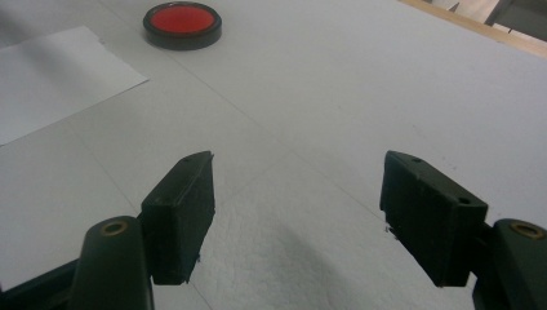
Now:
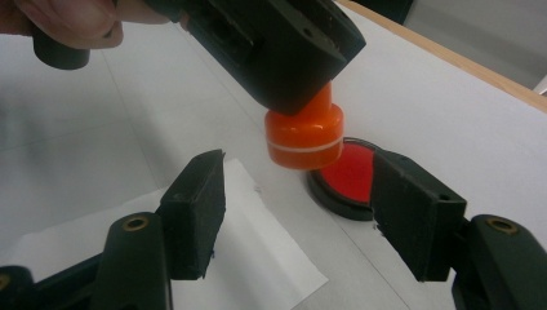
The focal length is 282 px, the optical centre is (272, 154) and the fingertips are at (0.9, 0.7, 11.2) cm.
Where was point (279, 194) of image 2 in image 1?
[119, 42]
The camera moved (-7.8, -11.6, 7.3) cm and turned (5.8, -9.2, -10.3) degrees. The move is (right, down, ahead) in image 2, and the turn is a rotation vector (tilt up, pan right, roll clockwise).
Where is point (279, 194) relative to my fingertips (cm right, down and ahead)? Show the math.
Match in image 1: (119, 42)
Lens distortion: small
Without the rotation = (119, 42) rotated by (-5.8, 9.2, 10.3) degrees = (195, 61)
Disparity in y = 61 - 194 = -133 px
Pixels from centre = 61 - 154 = -93 px
Depth = (focal length * move down - pixels from centre * move ahead) / disparity = (282 * (-11.6) - (-93) * 7.3) / (-133) = (-3271.2 - (-678.9)) / (-133) = -2592.3 / (-133) = 19.5 cm
Right of the camera = (x - centre x) * depth / focal length = (279 - 272) * 19.5 / 282 = 0.5 cm
Down from the camera = (y - centre y) * depth / focal length = (194 - 154) * 19.5 / 282 = 2.8 cm
Offset = (right, down, depth) - fingertips = (0.5, 2.8, 19.5) - (0.9, 0.7, 11.2) = (-0.4, 2.1, 8.3) cm
Would the fingertips close on that exact spot? no
